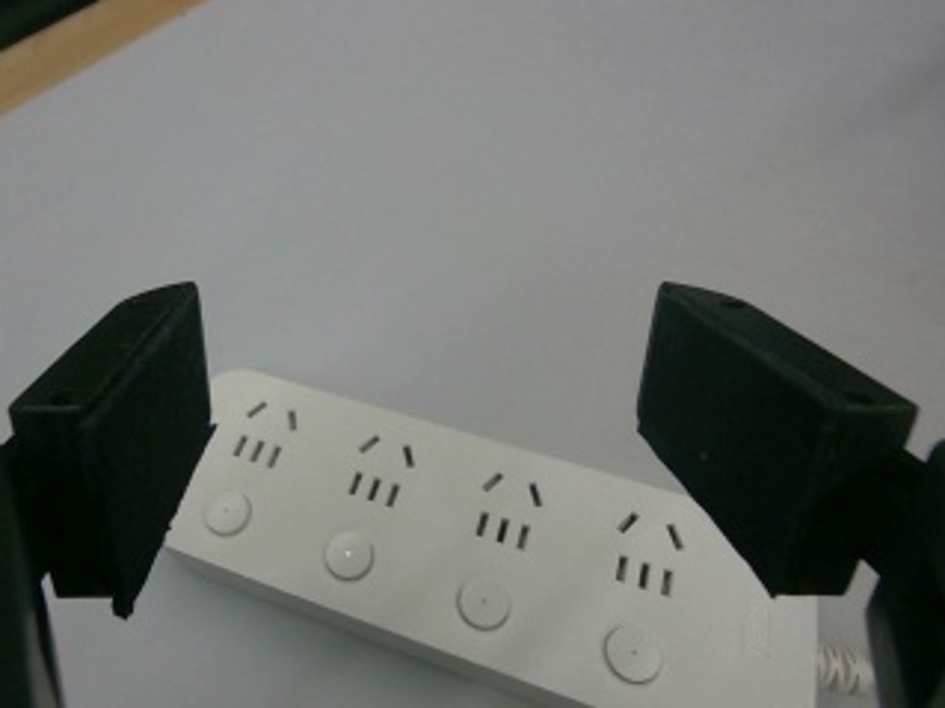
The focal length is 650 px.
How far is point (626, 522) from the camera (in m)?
0.20
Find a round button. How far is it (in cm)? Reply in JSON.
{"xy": [635, 656], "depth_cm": 17.7}
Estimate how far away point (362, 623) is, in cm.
19.2
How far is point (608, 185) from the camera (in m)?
0.31
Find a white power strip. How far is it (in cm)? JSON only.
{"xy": [543, 573], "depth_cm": 19.1}
